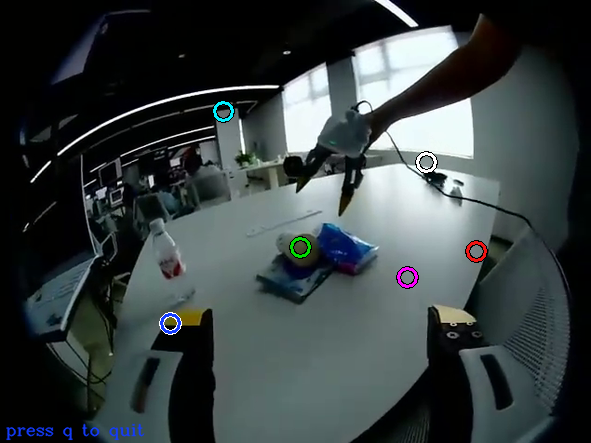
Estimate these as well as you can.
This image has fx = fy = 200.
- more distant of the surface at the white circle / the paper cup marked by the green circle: the surface at the white circle
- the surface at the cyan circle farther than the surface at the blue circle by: 481 centimeters
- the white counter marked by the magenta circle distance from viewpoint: 33 centimeters
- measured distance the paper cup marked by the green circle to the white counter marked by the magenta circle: 22 centimeters
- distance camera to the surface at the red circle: 33 centimeters
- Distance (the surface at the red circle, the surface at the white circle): 222 centimeters
